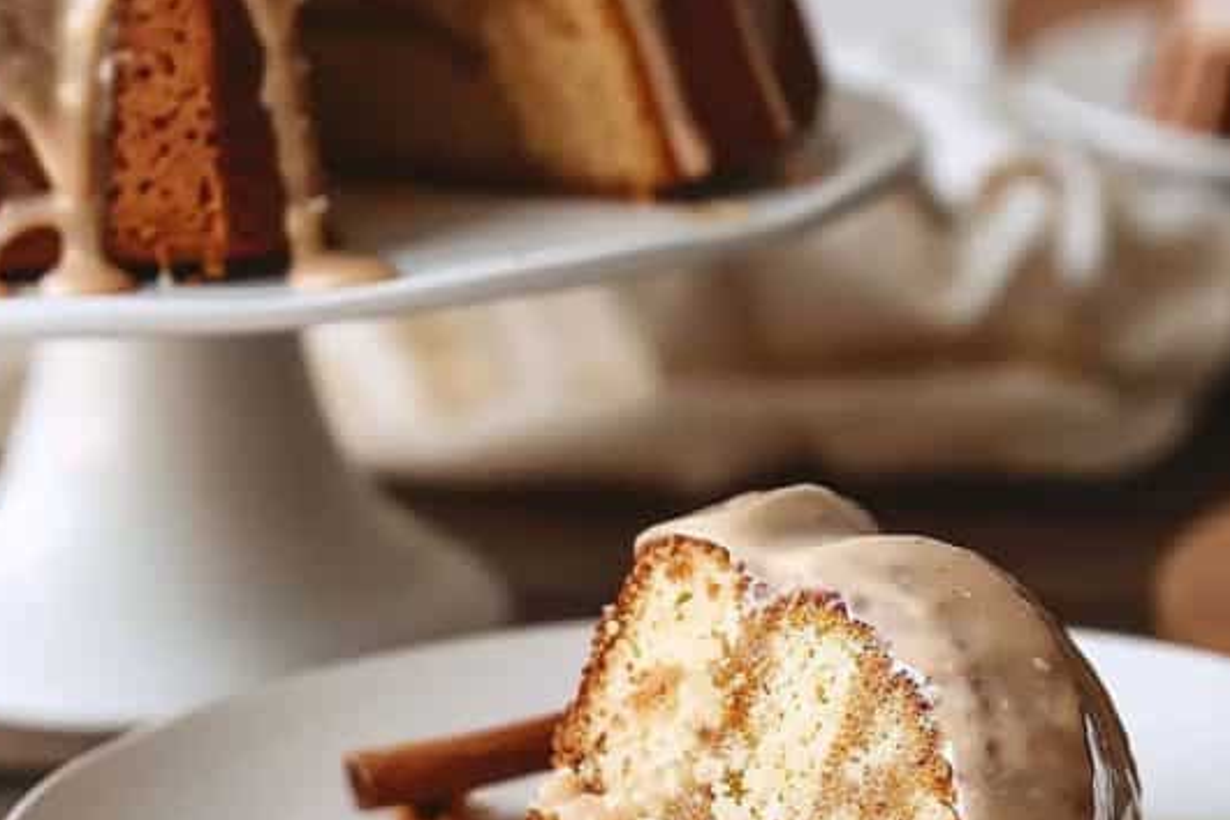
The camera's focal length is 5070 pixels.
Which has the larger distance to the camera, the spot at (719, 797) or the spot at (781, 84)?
spot at (781, 84)
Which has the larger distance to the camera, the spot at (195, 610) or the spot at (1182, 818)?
spot at (195, 610)
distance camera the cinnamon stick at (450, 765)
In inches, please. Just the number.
32.6
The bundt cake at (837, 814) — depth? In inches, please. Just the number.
29.1
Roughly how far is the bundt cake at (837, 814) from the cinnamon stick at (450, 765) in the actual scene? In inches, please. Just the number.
4.2
